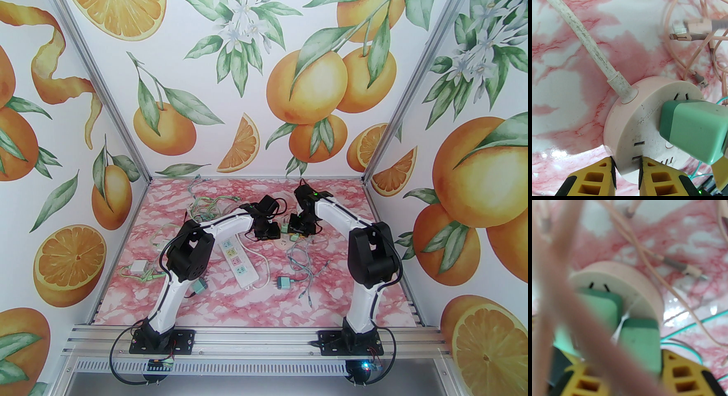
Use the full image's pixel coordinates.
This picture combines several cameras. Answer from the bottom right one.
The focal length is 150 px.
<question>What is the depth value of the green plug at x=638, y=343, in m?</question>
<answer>Maybe 0.083 m.</answer>
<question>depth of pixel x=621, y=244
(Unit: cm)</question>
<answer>It's about 11.7 cm away.</answer>
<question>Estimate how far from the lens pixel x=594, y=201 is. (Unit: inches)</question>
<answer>Somewhere near 4.1 in.</answer>
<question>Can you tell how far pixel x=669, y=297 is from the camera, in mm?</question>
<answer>Somewhere near 127 mm.</answer>
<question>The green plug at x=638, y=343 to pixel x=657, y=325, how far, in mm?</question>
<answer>I'd say 23 mm.</answer>
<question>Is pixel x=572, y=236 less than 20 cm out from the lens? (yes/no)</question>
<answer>yes</answer>
